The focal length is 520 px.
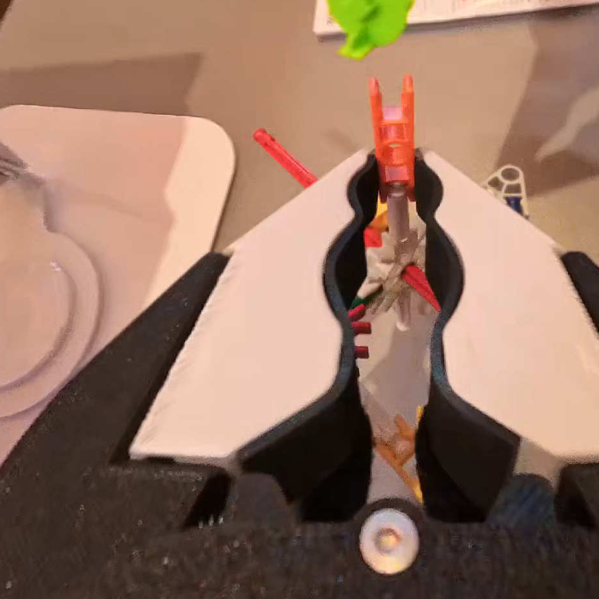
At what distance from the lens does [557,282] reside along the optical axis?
82mm

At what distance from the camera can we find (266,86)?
0.27m

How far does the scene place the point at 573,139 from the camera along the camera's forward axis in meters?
0.20

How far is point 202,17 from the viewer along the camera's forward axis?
29.0cm

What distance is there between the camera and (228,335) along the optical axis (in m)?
0.08

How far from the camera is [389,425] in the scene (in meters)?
0.21

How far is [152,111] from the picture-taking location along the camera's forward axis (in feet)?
0.94

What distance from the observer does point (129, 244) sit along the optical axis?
0.885ft

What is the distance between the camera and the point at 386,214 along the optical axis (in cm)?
15.4
